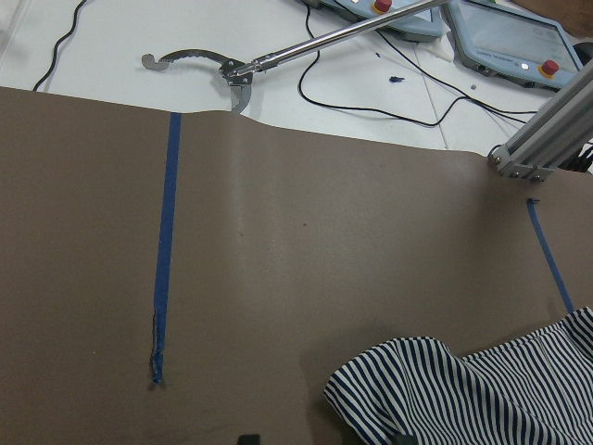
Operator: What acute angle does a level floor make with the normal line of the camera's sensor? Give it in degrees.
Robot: approx. 55°
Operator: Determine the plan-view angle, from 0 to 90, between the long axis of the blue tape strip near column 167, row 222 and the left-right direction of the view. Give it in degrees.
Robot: approx. 85°
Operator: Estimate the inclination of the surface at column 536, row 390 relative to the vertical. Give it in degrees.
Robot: approx. 87°
